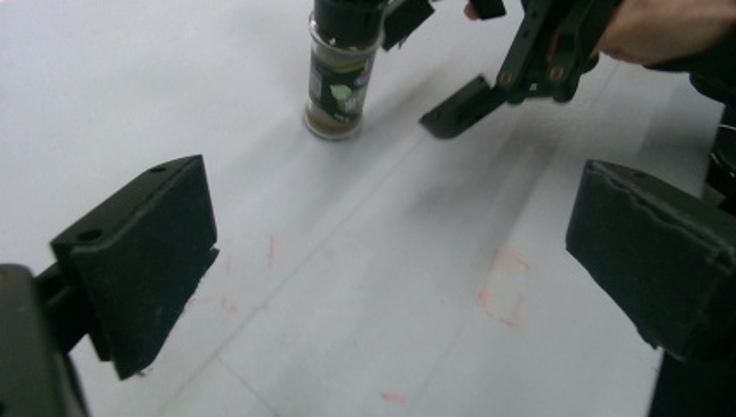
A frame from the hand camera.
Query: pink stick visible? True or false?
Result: False.
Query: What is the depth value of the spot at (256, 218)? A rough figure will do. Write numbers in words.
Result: Twenty-two centimetres.
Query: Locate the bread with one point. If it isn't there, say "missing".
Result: missing
